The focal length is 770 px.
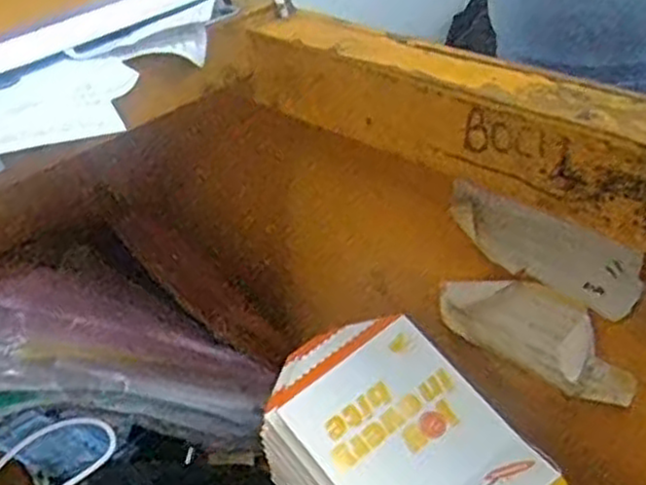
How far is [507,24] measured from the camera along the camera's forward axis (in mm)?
884

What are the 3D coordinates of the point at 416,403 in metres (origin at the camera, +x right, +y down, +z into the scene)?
(0.060, 0.102, 0.484)

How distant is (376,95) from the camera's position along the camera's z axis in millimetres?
419

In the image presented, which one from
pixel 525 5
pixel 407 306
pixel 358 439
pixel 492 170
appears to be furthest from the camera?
pixel 525 5

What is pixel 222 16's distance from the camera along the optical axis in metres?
0.475

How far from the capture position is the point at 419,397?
1.593 feet

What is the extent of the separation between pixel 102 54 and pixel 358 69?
14.3 cm

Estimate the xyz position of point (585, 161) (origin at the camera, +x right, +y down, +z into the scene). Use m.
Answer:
(0.114, -0.035, 0.330)

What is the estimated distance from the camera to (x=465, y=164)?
1.279ft

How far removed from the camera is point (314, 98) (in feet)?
1.512

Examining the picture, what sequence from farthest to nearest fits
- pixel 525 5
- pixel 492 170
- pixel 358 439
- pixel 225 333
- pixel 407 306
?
pixel 525 5 > pixel 225 333 > pixel 407 306 > pixel 358 439 > pixel 492 170

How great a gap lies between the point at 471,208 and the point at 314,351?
0.150m

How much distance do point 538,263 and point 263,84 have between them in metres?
0.204

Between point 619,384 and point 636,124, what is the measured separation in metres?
0.176

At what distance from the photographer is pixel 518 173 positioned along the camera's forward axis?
1.200ft

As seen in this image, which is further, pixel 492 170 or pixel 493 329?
pixel 493 329

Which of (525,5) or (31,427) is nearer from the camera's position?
(31,427)

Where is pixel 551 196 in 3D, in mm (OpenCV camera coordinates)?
(107, -22, 356)

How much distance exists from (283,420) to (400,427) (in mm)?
74

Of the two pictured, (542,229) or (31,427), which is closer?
(542,229)

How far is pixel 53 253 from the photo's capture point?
0.727 meters

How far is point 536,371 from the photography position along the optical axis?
0.483 m

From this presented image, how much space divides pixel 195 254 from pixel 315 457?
278mm
